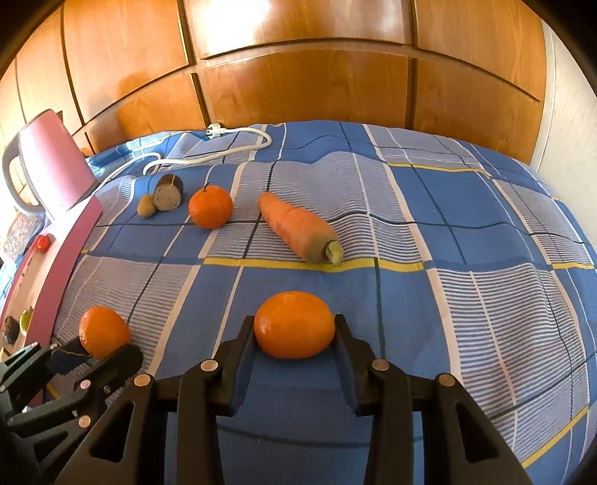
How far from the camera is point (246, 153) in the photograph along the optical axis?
27.9cm

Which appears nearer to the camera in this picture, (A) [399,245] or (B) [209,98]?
(A) [399,245]

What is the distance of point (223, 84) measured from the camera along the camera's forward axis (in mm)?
312

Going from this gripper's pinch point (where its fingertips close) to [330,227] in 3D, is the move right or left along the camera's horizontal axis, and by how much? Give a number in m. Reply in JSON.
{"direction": "right", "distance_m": 0.022}

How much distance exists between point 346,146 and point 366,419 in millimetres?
273

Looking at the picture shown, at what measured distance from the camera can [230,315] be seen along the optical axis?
0.13m

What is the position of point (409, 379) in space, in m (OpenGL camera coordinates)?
(0.044, -0.045, -0.071)

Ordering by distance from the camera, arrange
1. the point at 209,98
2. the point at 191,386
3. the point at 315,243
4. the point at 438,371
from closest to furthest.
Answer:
1. the point at 191,386
2. the point at 438,371
3. the point at 315,243
4. the point at 209,98

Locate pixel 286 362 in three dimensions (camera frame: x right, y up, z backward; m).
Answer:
(-0.003, -0.052, -0.109)

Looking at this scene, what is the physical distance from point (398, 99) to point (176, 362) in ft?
1.54

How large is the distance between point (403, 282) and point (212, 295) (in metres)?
0.12

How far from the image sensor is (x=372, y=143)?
0.27m

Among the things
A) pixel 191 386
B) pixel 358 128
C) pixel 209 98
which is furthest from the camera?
pixel 209 98

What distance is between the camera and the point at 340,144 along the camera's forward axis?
25.5cm

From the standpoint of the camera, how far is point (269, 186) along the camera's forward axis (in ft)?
0.72

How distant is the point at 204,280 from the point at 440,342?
0.513 feet

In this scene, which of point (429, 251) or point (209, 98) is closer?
point (429, 251)

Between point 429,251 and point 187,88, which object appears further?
point 187,88

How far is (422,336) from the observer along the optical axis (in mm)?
108

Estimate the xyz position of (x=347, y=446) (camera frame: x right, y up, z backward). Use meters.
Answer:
(0.024, -0.084, -0.076)

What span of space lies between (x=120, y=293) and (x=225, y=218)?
0.11 metres

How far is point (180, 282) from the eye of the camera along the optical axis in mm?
155

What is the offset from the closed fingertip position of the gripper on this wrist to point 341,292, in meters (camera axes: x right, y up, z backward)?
(0.028, 0.017, -0.005)

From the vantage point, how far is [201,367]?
74 millimetres

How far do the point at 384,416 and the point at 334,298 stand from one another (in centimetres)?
8.4

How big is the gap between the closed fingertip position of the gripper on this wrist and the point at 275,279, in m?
0.03

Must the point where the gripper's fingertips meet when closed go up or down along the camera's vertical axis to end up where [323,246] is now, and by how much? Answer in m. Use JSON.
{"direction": "up", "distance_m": 0.045}
